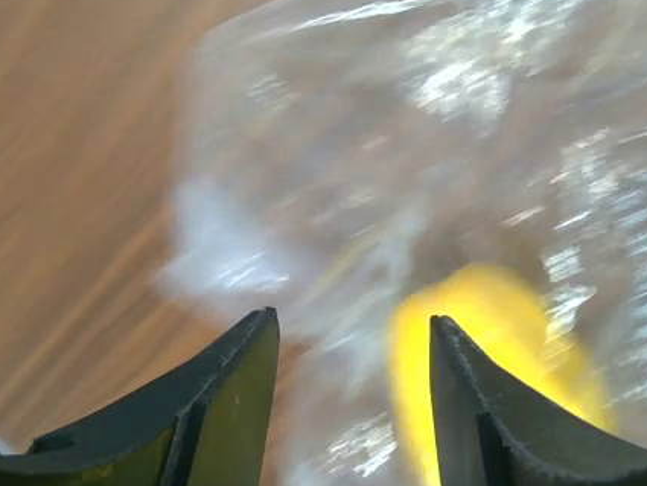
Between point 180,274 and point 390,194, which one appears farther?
point 180,274

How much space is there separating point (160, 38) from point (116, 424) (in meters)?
0.185

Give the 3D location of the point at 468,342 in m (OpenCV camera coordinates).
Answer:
(0.029, 0.020, 0.119)

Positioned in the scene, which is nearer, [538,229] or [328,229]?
[538,229]

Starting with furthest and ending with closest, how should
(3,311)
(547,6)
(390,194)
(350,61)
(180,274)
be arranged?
(3,311) → (180,274) → (390,194) → (350,61) → (547,6)

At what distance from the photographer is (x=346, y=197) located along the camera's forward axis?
0.801ft

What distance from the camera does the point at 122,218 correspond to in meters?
0.277

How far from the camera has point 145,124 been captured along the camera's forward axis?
252mm

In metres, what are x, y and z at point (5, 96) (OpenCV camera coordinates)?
(-0.134, -0.062, 0.263)

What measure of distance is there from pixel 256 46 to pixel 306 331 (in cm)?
13.0

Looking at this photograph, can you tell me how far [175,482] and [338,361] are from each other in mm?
214

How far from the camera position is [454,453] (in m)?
0.096

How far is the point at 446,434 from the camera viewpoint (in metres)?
0.107

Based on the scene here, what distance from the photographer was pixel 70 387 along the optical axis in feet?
1.118

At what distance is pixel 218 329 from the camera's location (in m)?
0.295

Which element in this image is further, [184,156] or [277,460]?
[277,460]

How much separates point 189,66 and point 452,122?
10.4 cm

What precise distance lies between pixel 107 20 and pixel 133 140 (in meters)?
0.048

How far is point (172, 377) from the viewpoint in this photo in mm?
103

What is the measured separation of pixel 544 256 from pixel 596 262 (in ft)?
0.067

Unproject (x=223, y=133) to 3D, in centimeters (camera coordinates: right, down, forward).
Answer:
(-4.0, -4.5, 24.5)

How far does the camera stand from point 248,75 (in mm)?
230

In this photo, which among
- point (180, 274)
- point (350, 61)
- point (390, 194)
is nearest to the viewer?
point (350, 61)
